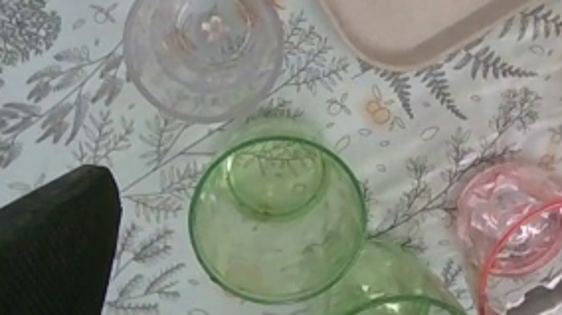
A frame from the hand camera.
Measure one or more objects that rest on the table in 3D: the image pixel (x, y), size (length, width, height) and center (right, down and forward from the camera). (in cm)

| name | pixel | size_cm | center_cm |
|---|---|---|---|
| green glass | [278, 216] | [7.8, 6.9, 7.9] | [0.1, 1.8, 36.4] |

